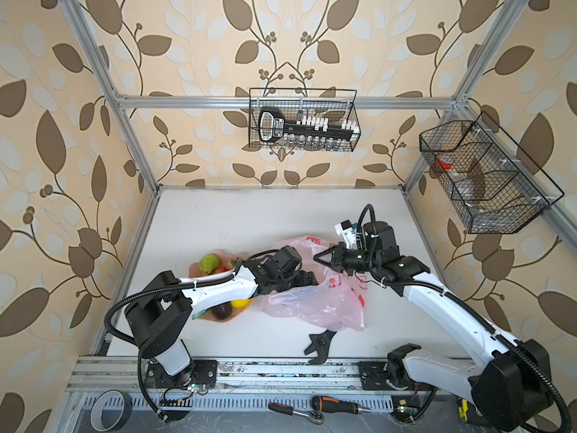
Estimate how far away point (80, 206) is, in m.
0.79
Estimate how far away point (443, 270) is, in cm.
102.0
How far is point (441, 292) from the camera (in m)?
0.51
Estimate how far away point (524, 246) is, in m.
0.71
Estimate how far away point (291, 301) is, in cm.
69.4
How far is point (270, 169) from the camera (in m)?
1.20
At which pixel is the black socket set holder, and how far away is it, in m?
(273, 126), 0.856 m
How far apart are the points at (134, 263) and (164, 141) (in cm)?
49.7
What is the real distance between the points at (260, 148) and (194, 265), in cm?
53.9
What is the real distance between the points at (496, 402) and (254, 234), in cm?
80.0
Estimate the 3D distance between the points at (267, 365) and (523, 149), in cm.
89.7
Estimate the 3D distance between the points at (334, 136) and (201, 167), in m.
0.61
